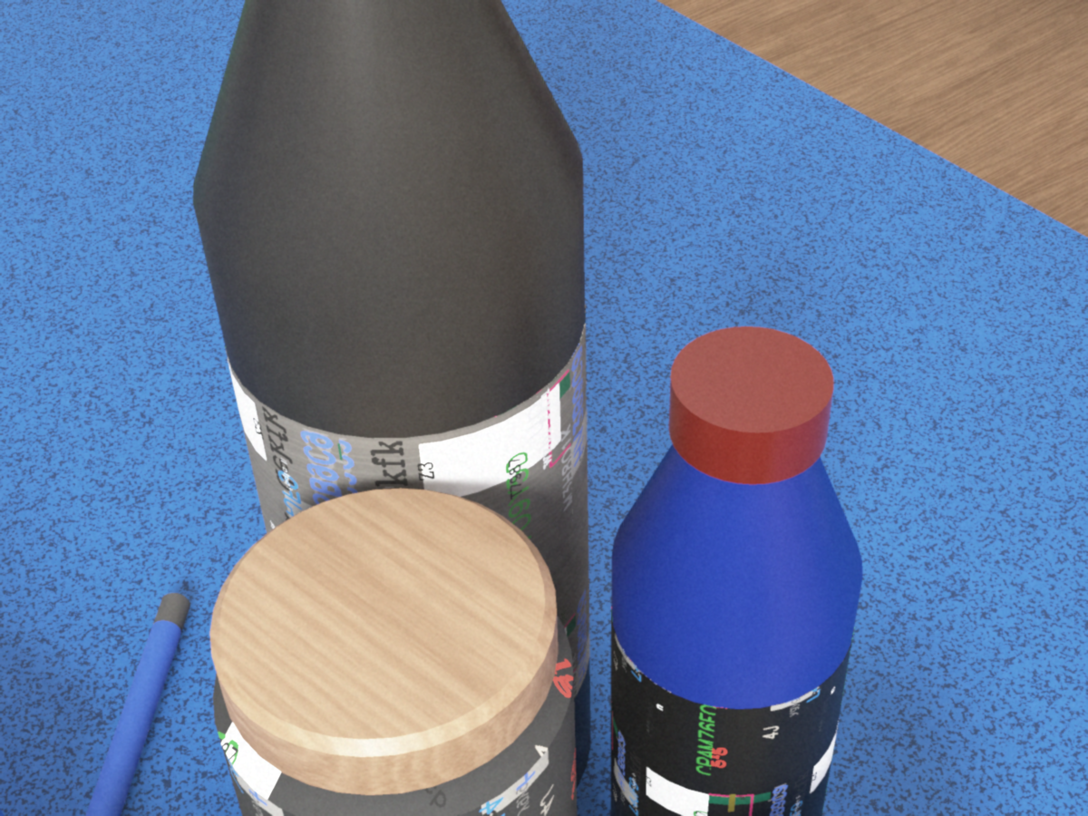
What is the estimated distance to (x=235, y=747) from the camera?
265 mm

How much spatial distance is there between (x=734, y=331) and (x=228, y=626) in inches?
4.29

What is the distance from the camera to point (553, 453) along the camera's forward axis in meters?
0.31

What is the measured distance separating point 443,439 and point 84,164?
0.41m

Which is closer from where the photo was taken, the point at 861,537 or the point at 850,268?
the point at 861,537

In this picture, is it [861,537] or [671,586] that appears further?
[861,537]

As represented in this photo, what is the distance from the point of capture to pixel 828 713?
0.32 m

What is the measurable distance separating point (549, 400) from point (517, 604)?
52 mm

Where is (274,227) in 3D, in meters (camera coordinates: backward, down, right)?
(-0.263, -0.032, -0.048)

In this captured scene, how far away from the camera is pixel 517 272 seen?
0.27 meters

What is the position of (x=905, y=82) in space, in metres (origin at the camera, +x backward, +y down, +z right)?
(-1.839, -0.403, 0.447)

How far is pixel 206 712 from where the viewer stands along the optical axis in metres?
0.42

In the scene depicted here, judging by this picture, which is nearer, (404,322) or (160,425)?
(404,322)

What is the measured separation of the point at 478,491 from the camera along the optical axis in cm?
30.0

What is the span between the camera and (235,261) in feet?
0.89

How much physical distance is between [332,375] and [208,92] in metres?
0.44

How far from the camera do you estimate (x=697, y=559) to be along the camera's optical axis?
285mm
